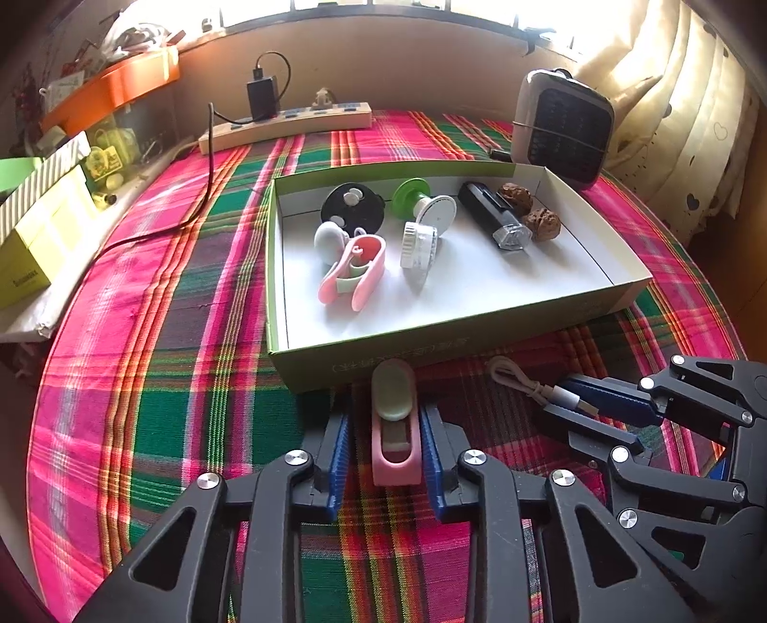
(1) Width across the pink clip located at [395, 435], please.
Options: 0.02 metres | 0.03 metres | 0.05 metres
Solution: 0.02 metres
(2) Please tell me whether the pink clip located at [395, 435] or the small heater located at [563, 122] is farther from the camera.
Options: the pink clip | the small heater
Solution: the small heater
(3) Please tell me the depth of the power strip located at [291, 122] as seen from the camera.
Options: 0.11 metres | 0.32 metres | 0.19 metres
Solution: 0.32 metres
